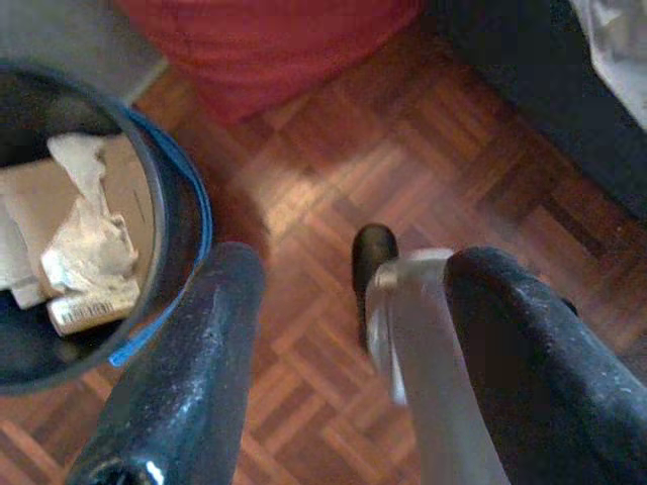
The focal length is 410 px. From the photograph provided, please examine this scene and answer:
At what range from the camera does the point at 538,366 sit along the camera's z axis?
0.209 feet

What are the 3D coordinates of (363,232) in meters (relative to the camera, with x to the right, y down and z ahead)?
(0.061, -0.013, 0.629)

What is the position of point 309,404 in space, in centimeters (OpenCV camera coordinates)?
(-2.2, 25.9, 63.9)

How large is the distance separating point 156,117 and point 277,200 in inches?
9.29

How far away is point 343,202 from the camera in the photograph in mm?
636

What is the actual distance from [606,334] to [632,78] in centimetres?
39.9

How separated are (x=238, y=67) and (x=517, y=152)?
1.417ft

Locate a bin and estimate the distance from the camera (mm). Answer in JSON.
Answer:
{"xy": [156, 199], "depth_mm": 368}

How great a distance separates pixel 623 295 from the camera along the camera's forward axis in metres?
0.618

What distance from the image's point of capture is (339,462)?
0.638 metres

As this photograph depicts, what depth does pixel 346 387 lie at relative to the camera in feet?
2.094

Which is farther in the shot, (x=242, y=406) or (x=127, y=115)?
(x=127, y=115)

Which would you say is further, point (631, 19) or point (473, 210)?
point (473, 210)

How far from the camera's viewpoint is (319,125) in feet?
2.090

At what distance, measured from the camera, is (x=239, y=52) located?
19.00 inches

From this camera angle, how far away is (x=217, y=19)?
42.2 cm

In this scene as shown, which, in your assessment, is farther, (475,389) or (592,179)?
(592,179)

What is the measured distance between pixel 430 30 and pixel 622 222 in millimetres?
422
